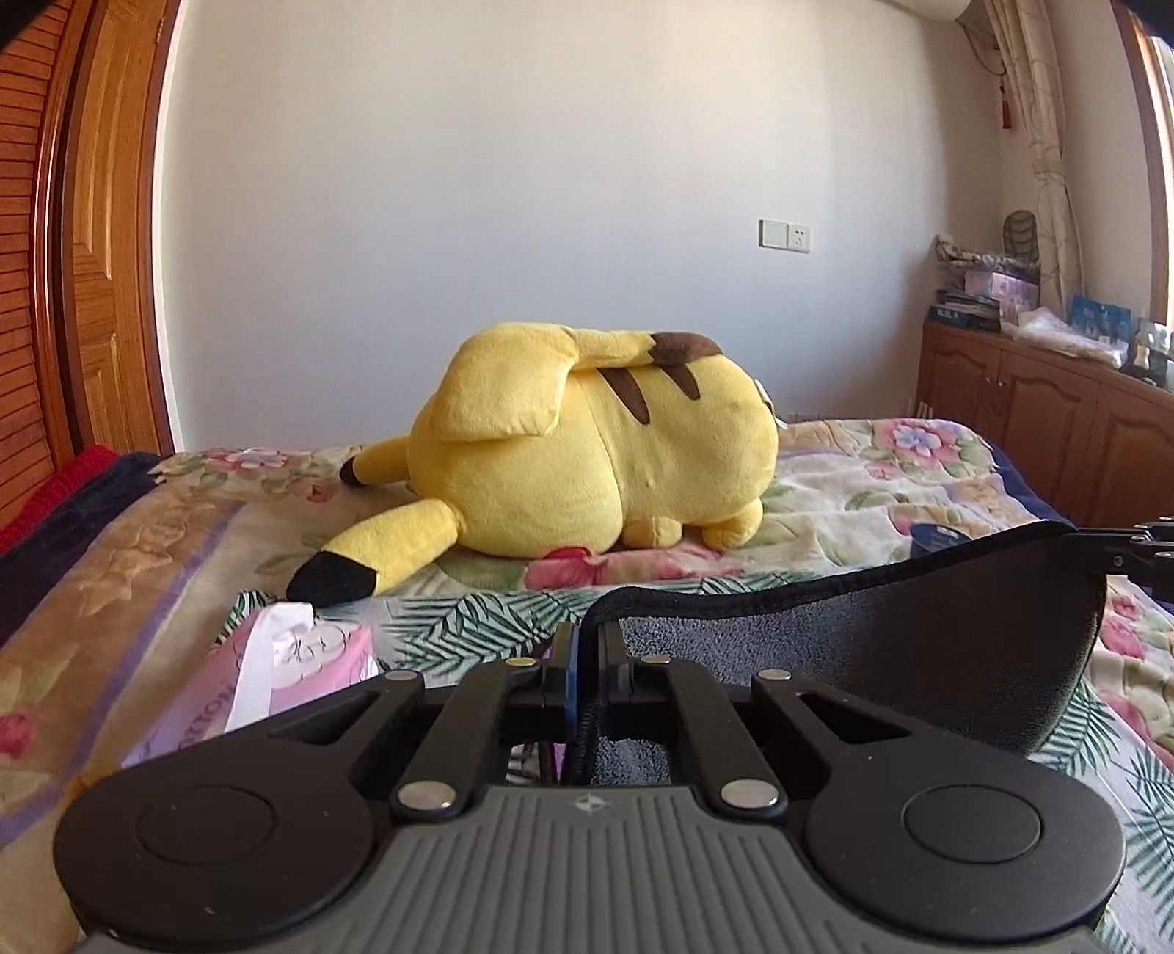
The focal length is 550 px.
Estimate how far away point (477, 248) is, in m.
1.289
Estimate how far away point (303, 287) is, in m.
1.248
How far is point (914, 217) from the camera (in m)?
1.358
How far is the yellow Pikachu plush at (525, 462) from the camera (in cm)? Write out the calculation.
True size: about 22.1 cm
Edge pixels: (506, 323), (539, 558)
Size in pixels = sqrt((539 - 506)^2 + (558 - 323)^2) = 237 px
Distance from the camera = focal length * true size / size in pixels = 550 * 22.1 / 237 = 51.3 cm
